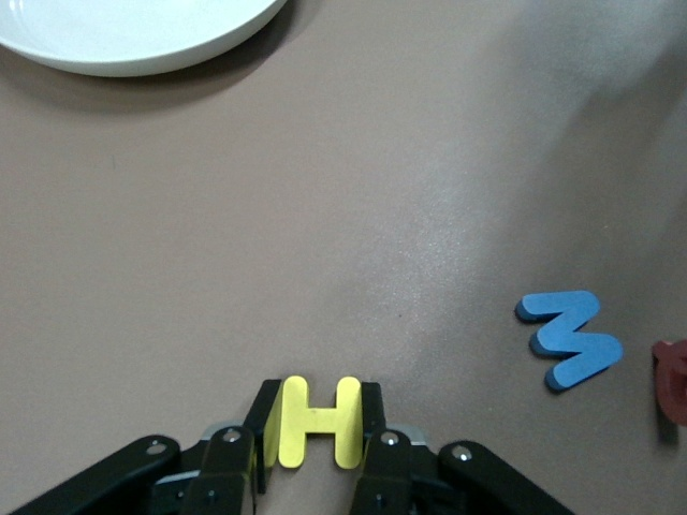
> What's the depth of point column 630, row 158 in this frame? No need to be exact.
209 mm
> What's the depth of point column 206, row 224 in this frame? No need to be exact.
192 mm
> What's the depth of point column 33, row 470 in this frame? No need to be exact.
150 mm
